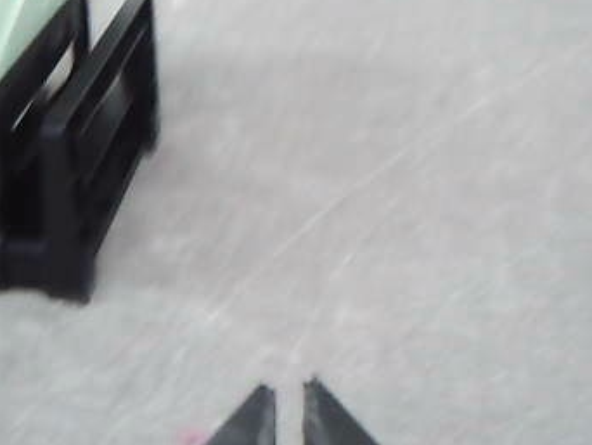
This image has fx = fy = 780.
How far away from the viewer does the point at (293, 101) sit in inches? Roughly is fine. I'd estimate 17 inches.
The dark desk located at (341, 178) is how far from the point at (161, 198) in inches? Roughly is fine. I don't see any dark desk in this image.
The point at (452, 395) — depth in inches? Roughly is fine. Maybe 11 inches.
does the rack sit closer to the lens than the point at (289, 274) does yes
